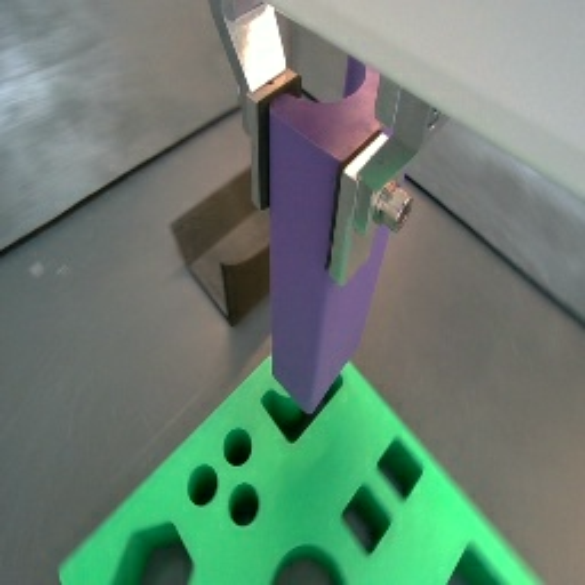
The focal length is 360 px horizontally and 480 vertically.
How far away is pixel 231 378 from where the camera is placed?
1.147ft

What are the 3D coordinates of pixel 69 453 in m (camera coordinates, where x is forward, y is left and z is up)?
(0.312, 0.190, -0.105)

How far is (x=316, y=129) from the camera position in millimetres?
121

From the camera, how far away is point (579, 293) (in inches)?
15.34

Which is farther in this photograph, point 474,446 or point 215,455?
point 474,446

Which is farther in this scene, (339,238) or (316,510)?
(316,510)

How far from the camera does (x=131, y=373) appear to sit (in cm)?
34.8

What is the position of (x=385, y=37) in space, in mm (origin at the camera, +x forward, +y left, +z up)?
(76, -21, 41)

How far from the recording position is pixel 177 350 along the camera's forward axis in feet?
1.19

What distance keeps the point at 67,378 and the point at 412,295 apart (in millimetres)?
363

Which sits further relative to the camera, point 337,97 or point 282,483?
point 337,97

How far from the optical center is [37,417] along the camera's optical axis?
12.80 inches

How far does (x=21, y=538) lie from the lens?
0.28 metres

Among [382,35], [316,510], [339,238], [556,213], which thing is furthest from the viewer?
[556,213]

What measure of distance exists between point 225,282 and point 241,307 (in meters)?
0.04

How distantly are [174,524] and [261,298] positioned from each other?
0.19 metres

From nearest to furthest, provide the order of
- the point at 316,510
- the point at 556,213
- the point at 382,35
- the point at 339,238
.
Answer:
the point at 382,35 < the point at 339,238 < the point at 316,510 < the point at 556,213

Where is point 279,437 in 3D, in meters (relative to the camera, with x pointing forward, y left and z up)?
(0.274, 0.004, -0.082)

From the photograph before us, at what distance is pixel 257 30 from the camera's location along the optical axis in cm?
12.0

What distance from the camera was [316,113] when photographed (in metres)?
0.13

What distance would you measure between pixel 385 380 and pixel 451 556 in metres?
0.13

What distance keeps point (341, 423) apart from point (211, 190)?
0.969 ft

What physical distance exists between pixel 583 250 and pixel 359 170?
40.6 centimetres
